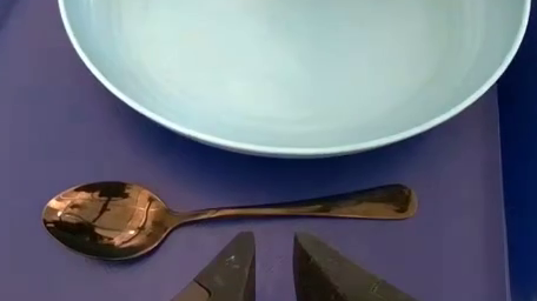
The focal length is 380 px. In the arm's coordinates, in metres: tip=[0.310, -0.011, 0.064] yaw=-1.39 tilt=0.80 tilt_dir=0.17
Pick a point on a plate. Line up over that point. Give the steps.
Plate: at (294, 54)
Where the gripper would land: (261, 297)
Error right in the image ≈ 0.023 m
Error up in the image ≈ 0.135 m
Image right, in the arm's axes = (cos(yaw), sin(yaw)) = (cos(-1.39), sin(-1.39)) = (0.180, -0.984)
Image up, in the arm's axes = (-sin(yaw), cos(yaw)) = (0.984, 0.180)
Move = error right · image right + error up · image up = 0.023 · (0.180, -0.984) + 0.135 · (0.984, 0.180) = (0.137, 0.002) m
Target = tip + move = (0.310, -0.011) + (0.137, 0.002) = (0.447, -0.009) m
Distance to move = √(0.137² + 0.002²) = 0.137 m
Lined up to begin with (within 0.02 m)? 0.137 ≥ 0.02, so no
